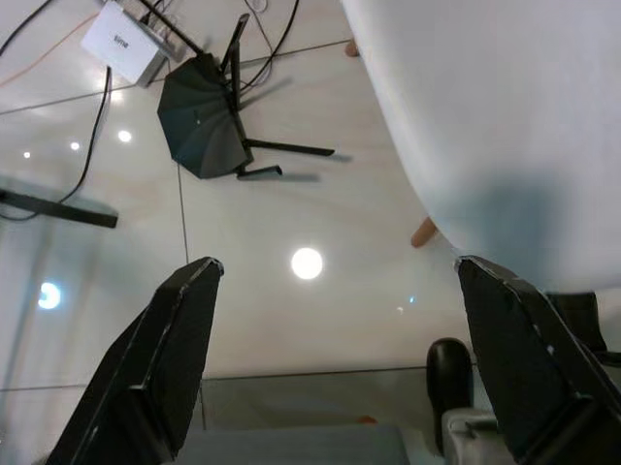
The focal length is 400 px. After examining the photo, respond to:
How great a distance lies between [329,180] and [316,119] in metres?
0.13

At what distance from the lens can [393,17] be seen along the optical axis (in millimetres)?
301

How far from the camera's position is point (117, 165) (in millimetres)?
837

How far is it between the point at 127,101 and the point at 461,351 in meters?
0.84

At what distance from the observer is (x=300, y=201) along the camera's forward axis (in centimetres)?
79.3

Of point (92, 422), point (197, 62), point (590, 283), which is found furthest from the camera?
point (197, 62)

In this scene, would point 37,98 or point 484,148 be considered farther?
point 37,98

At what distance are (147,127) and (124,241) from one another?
9.68 inches

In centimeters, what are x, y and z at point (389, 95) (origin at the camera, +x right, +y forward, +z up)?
(6.2, 31.4, 10.9)

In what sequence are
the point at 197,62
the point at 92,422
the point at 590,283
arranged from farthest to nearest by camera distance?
the point at 197,62 > the point at 590,283 > the point at 92,422

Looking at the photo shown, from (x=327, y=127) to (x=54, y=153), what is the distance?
600mm

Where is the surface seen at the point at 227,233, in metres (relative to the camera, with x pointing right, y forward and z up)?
(-0.174, 0.814, -0.003)

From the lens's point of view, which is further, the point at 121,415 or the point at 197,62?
the point at 197,62

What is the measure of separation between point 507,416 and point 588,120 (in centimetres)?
27.9

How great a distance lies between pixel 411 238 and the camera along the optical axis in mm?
761

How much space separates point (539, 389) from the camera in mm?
72

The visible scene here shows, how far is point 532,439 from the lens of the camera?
7.4 centimetres

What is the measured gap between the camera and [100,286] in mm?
834

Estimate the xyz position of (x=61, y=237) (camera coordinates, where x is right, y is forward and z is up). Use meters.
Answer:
(-0.544, 0.853, -0.011)

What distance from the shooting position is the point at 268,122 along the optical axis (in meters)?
0.81

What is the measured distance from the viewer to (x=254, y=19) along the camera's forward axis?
2.647 ft

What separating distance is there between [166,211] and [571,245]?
0.73m
